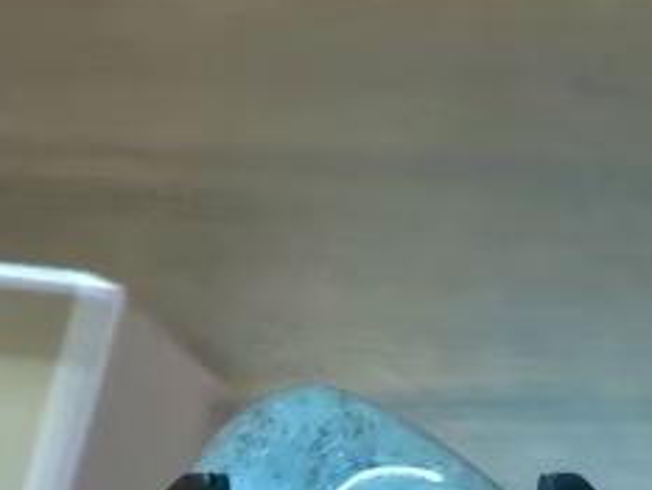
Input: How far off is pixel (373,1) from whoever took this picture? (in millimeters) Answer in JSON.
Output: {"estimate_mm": 430}
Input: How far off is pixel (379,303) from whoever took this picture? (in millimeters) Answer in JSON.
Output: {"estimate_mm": 364}
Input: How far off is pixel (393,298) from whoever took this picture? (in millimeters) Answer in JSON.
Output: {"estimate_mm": 364}
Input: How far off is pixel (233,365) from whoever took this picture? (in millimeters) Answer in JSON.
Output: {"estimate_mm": 366}
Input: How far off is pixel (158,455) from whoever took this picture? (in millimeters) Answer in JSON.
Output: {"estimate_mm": 313}
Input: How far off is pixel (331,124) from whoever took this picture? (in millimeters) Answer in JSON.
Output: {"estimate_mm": 405}
